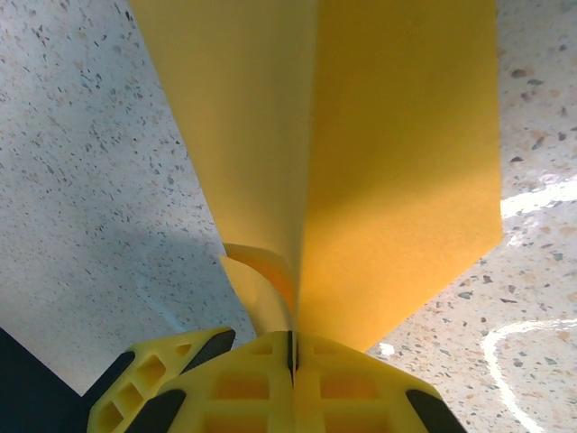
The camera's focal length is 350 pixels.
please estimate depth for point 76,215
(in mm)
201 mm

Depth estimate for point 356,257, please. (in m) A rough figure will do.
0.12 m

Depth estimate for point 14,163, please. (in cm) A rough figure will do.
20 cm

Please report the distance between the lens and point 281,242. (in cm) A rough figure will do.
14 cm

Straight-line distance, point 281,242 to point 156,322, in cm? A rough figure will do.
15 cm

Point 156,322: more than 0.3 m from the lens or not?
no

